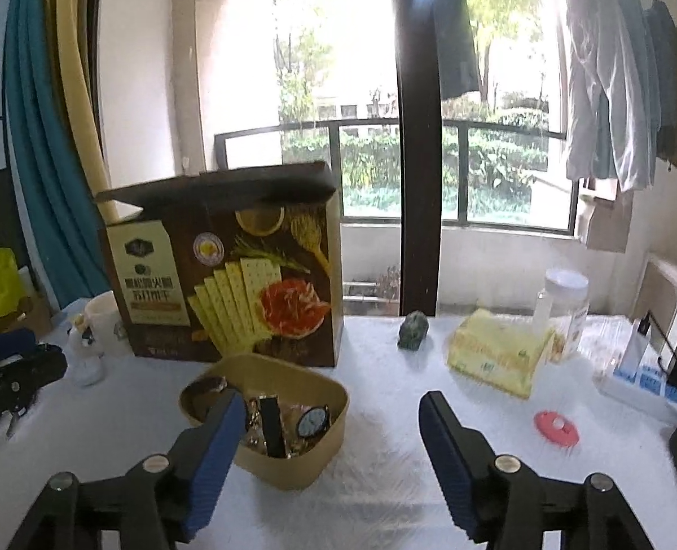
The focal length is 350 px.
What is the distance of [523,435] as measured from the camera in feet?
0.974

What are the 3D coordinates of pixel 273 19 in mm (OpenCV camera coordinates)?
(-389, -1635, 1728)

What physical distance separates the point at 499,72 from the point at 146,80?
6.636 ft

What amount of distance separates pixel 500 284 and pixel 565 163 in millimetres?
900

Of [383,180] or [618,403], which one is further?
[383,180]

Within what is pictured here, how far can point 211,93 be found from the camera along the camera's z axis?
189.6 centimetres

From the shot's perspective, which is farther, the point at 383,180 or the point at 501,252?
the point at 383,180

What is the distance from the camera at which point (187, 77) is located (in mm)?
1743

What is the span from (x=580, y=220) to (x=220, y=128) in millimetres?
2350

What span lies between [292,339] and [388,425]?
0.164 metres

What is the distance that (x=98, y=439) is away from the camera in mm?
307

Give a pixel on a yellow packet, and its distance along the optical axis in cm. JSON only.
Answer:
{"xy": [496, 355], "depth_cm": 37.3}

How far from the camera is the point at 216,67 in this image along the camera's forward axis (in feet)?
6.088

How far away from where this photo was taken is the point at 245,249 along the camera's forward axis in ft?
1.271

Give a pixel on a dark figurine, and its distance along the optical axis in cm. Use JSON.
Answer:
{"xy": [413, 330], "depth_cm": 46.4}

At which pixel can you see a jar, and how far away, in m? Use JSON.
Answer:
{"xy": [563, 305], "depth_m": 0.373}

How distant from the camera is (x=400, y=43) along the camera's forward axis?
48.9cm

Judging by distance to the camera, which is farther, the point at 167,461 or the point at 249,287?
the point at 249,287

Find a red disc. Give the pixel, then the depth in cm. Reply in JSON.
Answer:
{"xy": [554, 426], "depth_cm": 28.8}

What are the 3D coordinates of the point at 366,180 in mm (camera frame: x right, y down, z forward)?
(173, -583, 2082)

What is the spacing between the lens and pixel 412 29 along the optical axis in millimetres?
474
